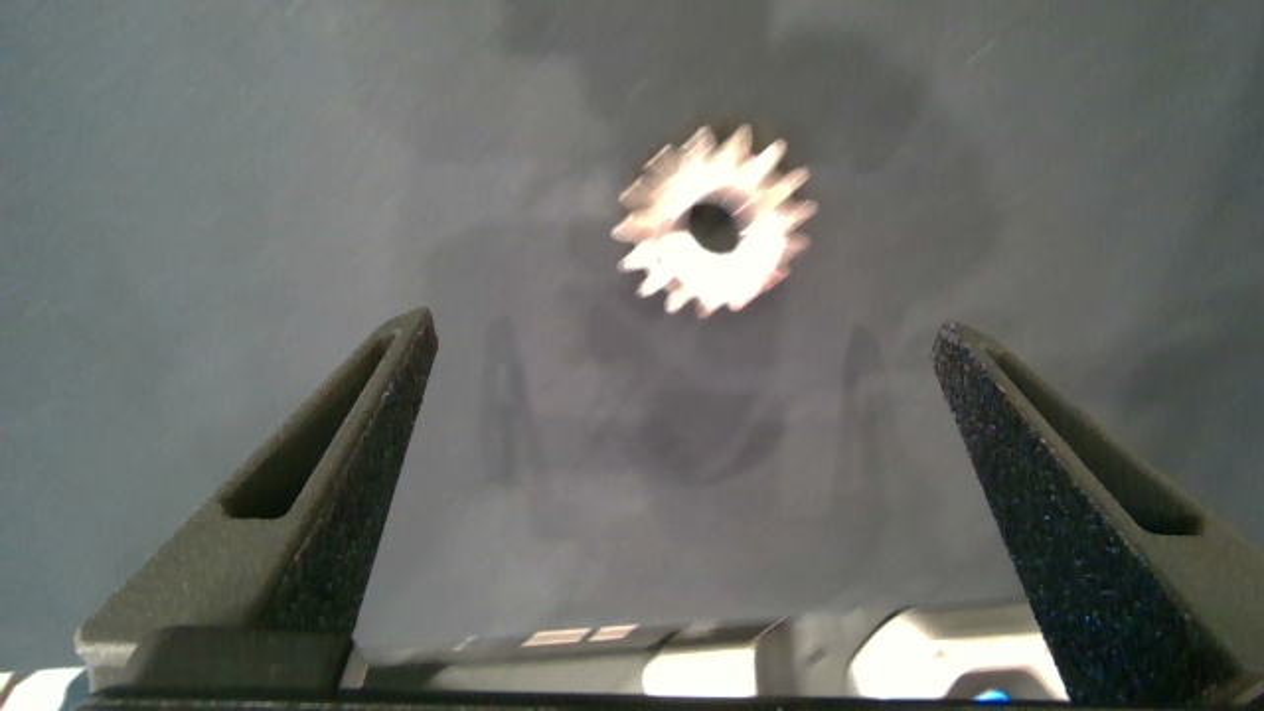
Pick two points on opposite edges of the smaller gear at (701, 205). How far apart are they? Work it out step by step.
Real span ≈ 4.0 cm
Opposite edges: (658, 152), (767, 287)
Apparent span = √((767 - 658)² + (287 - 152)²) = 174 px
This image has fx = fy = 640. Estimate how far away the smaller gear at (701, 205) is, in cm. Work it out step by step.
Depth = focal length · real span / apparent span = 640 · 4.0 / 174 = 14.7 cm
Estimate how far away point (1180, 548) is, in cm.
7.4
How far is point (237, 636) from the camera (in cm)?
6.1
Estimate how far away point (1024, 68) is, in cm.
14.8
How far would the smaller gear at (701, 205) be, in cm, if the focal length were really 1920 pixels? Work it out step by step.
Depth = focal length · real span / apparent span = 1920 · 4.0 / 174 = 44.1 cm
